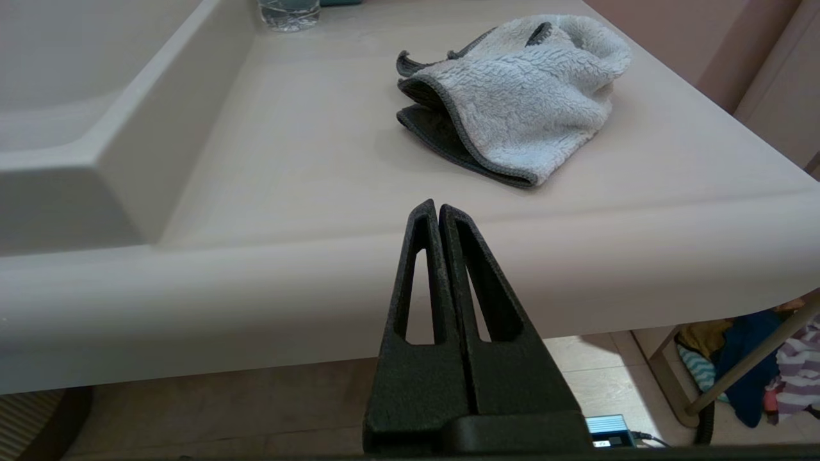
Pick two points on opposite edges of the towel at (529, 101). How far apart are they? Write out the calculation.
Real size ≈ 13.4 cm
Endpoints: (415, 134), (618, 76)
Apparent size = √((618 - 415)² + (134 - 76)²) = 211 px
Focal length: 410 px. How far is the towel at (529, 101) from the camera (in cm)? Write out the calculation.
Distance from the camera = focal length × real size / apparent size = 410 × 13.4 / 211 = 26.0 cm
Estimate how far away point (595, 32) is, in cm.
28.5
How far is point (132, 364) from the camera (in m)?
0.224
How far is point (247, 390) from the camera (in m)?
0.960
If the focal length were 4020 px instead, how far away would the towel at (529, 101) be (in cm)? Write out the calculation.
Distance from the camera = focal length × real size / apparent size = 4020 × 13.4 / 211 = 255.3 cm
